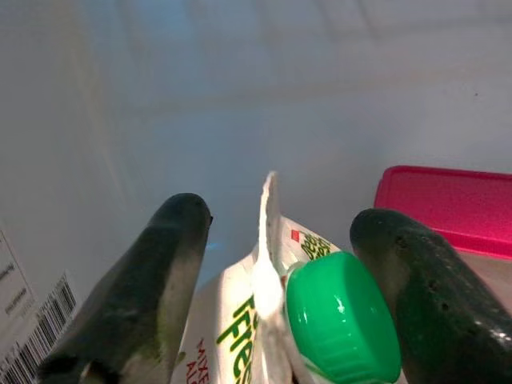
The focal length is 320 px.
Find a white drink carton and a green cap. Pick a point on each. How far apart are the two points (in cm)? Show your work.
White drink carton: at (233, 335), depth ≈ 8.6 cm
Green cap: at (341, 321), depth ≈ 6.9 cm
Offset across the image ≈ 2.7 cm
Depth offset = 8.6 - 6.9 = 1.7 cm
Total distance = sqrt(offset across the image^2 + depth offset^2) = sqrt(2.7^2 + 1.7^2) = 3.2 cm
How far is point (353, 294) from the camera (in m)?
0.073
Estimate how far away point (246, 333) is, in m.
0.085
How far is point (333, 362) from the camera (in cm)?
6.9
